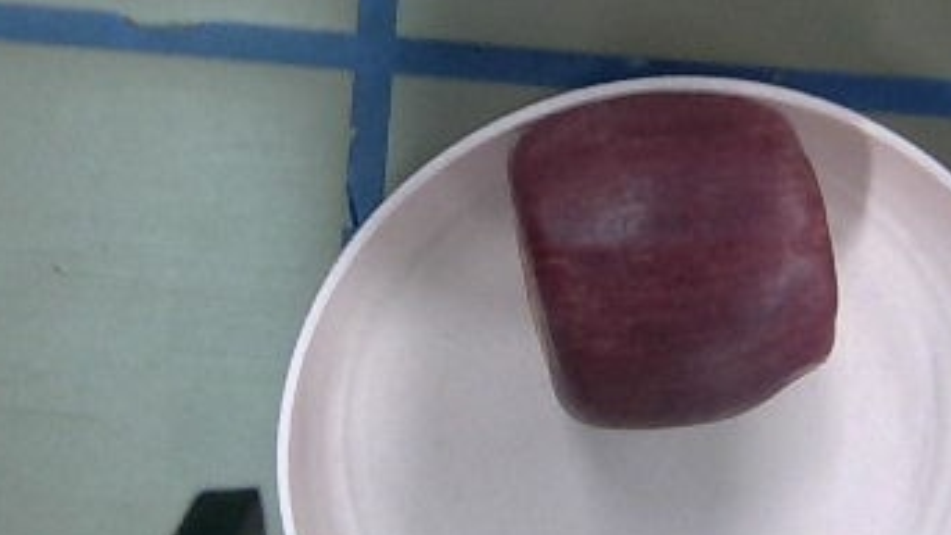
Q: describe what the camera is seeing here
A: A dark red apple, possibly a fake one, sits in a round, pale pinkish-white dish on a light greenish surface marked with blue tape lines.
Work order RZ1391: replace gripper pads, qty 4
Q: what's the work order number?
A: The work order number is RZ1391.
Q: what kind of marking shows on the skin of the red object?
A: It has faint, fine streaks running across its dark red, slightly shiny skin.
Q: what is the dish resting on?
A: A pale greenish surface with blue tape
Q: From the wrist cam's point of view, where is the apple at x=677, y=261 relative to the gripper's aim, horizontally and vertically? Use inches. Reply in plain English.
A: Correction is 0.4 in right and 0.4 in up.
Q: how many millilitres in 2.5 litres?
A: 2500 mL
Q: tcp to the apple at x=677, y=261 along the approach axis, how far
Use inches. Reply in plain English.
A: About 3.9 in, forward only.
